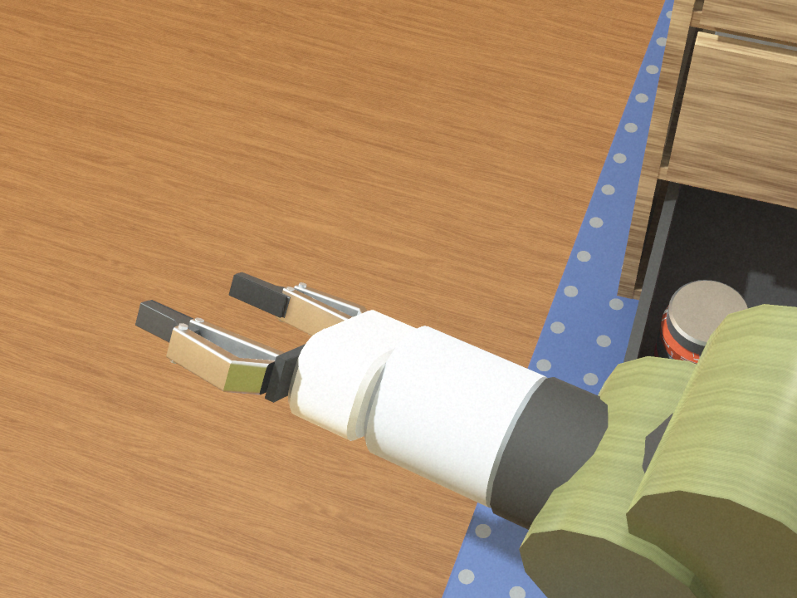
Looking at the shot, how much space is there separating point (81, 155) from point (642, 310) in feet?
5.193

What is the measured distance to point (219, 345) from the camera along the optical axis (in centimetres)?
70.3

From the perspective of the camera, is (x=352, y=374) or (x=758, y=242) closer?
(x=352, y=374)

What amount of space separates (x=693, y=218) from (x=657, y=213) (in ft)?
0.096

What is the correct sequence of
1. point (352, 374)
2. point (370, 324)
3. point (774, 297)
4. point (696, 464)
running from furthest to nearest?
point (774, 297), point (370, 324), point (352, 374), point (696, 464)

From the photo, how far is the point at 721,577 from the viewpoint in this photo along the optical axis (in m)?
0.609

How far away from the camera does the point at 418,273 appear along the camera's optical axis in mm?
2213

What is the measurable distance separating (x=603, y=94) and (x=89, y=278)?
92.0 centimetres

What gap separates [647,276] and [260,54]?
1.627 meters

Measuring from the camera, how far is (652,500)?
1.928 feet

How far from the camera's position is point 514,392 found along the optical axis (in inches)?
26.71

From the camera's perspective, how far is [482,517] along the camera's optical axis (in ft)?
3.296

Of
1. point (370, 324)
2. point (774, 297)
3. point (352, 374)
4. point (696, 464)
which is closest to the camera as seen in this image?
point (696, 464)

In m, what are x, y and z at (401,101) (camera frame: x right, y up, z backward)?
(0.005, 0.338, -2.427)

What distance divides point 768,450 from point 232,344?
26.8 centimetres

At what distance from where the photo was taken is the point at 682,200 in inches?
45.33

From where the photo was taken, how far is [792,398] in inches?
23.06

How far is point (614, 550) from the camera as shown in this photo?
0.621 metres

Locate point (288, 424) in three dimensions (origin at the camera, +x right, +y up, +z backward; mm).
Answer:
(-160, -183, -2057)

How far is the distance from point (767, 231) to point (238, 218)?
1277 mm

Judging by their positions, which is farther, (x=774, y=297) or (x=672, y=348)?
(x=774, y=297)

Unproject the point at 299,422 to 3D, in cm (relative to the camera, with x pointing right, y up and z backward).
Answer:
(-14.4, -17.9, -205.9)
